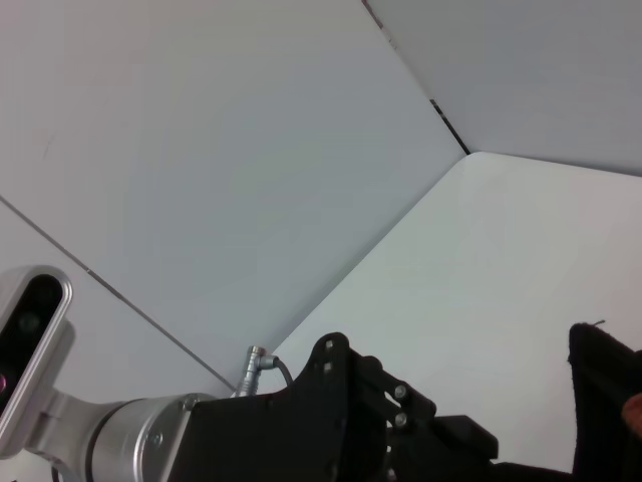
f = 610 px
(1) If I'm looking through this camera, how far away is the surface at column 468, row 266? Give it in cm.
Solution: 63.3 centimeters
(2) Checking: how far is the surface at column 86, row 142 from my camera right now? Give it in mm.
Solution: 631 millimeters
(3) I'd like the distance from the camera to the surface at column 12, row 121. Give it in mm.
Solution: 598 millimeters
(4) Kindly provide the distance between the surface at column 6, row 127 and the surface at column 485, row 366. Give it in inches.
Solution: 19.8 inches
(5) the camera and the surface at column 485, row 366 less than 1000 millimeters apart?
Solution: Yes
